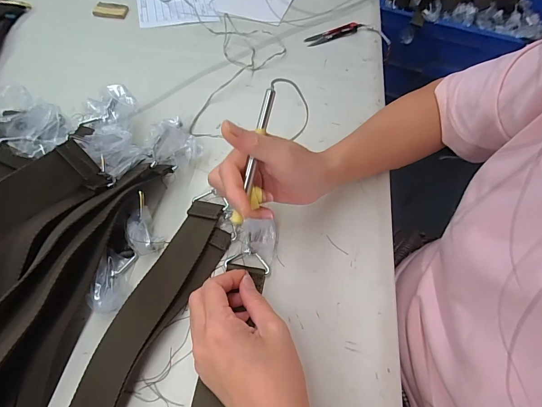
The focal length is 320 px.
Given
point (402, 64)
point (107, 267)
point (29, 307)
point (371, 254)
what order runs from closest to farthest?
point (29, 307) < point (107, 267) < point (371, 254) < point (402, 64)

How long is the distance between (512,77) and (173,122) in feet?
1.23

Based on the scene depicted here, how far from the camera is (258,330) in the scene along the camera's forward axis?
24.9cm

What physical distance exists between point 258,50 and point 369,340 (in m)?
0.47

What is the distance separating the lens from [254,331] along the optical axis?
9.83 inches

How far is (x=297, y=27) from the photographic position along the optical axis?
23.32 inches

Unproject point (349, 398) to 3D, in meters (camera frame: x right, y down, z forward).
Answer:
(0.067, 0.167, 0.271)

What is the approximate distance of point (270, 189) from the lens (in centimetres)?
33.1

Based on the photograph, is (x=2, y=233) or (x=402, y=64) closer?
(x=2, y=233)

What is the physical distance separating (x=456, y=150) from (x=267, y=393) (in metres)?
0.35

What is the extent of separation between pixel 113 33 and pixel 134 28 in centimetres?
3.7

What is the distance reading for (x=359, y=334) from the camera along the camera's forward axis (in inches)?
11.81

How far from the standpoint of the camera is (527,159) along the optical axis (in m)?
0.27

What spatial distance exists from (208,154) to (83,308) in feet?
0.72

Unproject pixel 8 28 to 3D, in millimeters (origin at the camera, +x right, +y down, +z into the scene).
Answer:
(-434, -288, 529)

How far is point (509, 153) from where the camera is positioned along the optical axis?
0.29 meters

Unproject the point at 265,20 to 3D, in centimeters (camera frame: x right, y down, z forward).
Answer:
(-1.2, -34.0, 60.5)

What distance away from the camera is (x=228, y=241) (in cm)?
34.2

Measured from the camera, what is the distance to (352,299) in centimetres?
31.7

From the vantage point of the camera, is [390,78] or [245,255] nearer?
[245,255]

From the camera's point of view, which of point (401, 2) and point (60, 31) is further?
point (401, 2)

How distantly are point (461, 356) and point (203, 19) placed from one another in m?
0.63

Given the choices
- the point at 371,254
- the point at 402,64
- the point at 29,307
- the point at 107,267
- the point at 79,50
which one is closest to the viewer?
the point at 29,307
